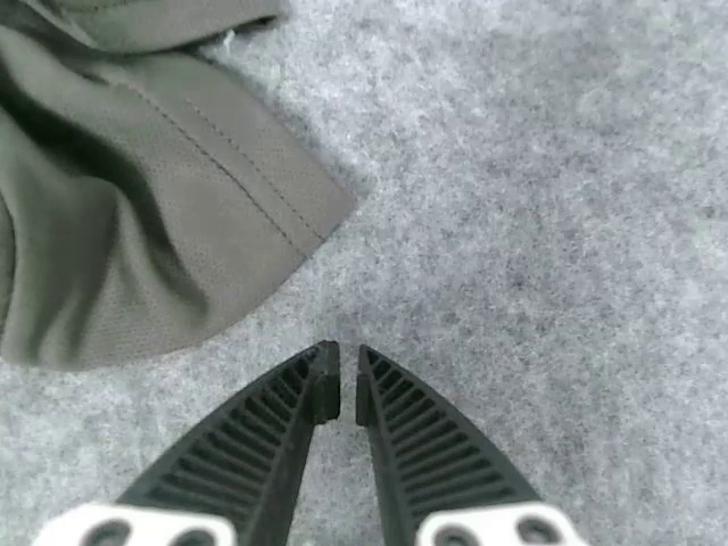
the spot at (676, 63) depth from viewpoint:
0.143 m
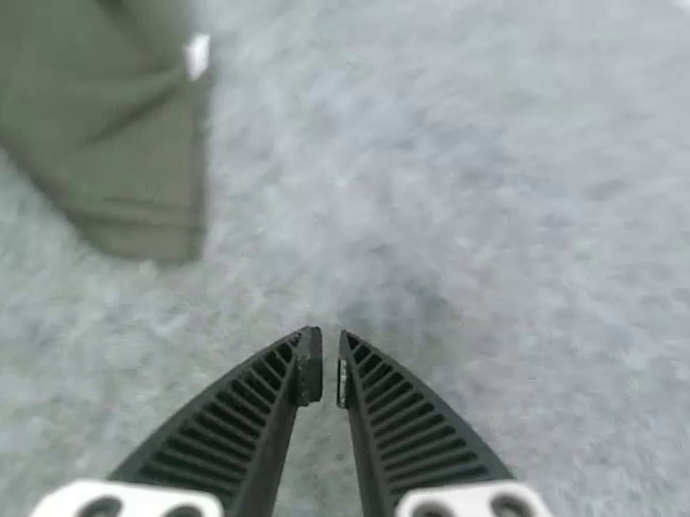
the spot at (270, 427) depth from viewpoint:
0.094 m
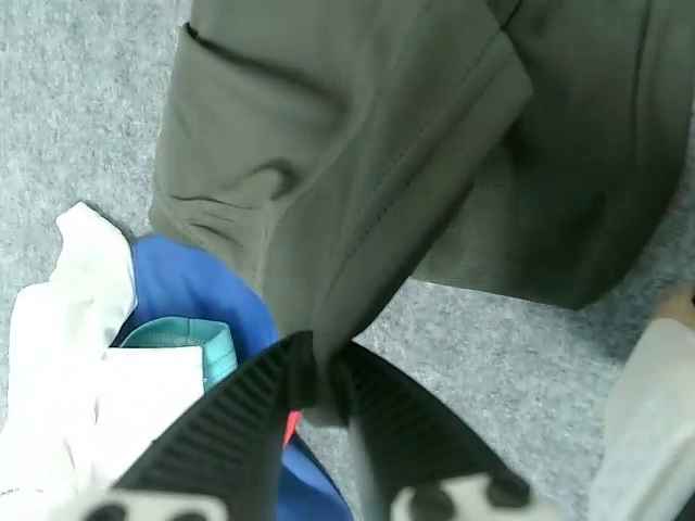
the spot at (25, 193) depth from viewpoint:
0.348 m
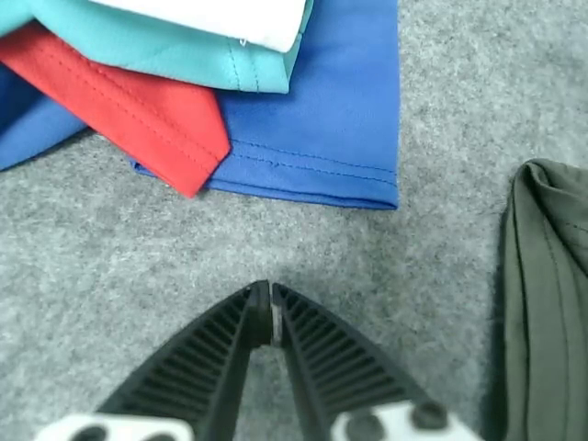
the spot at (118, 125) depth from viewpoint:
0.138 m
